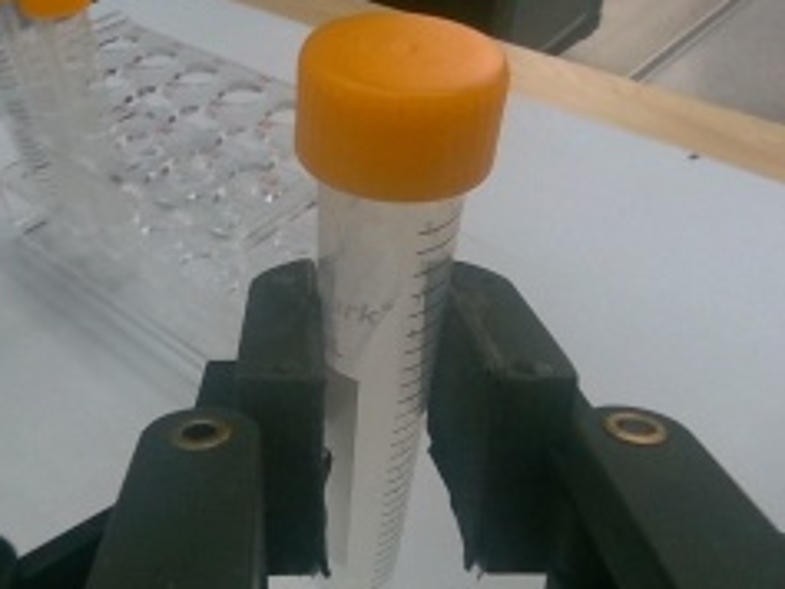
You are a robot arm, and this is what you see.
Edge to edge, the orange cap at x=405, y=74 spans 1.7 cm.
